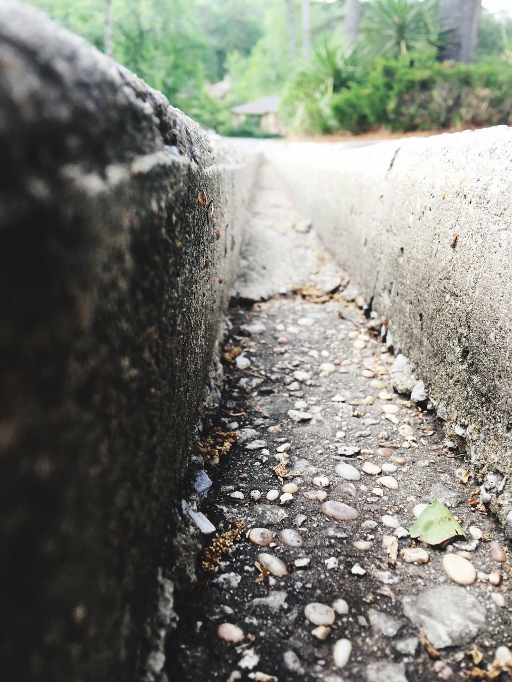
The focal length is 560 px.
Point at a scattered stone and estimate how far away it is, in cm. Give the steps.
Position in the image: (446, 615)
Edges: (402, 605), (484, 624)
Size in pixels = sqrt((484 - 402)^2 + (624 - 605)^2) = 84 px
True size: about 4.5 cm
Distance from the camera = focal length * true size / size in pixels = 560 * 4.5 / 84 = 30.0 cm
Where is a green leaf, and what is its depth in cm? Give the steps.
Position in the image: (436, 524)
Edges: (410, 529), (456, 522)
Size in pixels = sqrt((456 - 410)^2 + (529 - 522)^2) = 47 px
True size: about 2.9 cm
Distance from the camera = focal length * true size / size in pixels = 560 * 2.9 / 47 = 34.6 cm
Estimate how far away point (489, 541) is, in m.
0.341
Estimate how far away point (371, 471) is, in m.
0.406
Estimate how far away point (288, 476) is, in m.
0.400
